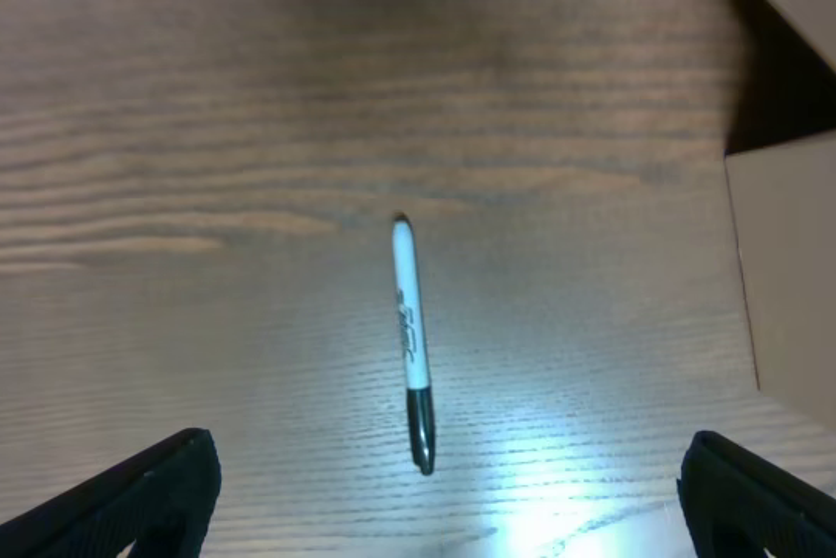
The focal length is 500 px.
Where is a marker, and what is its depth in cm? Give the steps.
Location: (404, 253)
Edges: (401, 214), (426, 475)
Size in the image = sqrt((426 - 401)**2 + (475 - 214)**2) = 262 px
Real size ~ 14.3 cm
Depth = focal length * real size / size in the image = 500 * 14.3 / 262 = 27.3 cm
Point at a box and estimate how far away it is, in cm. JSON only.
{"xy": [821, 185], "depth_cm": 20.0}
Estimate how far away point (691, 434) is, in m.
0.284
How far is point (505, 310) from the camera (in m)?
0.271
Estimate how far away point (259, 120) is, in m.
0.255
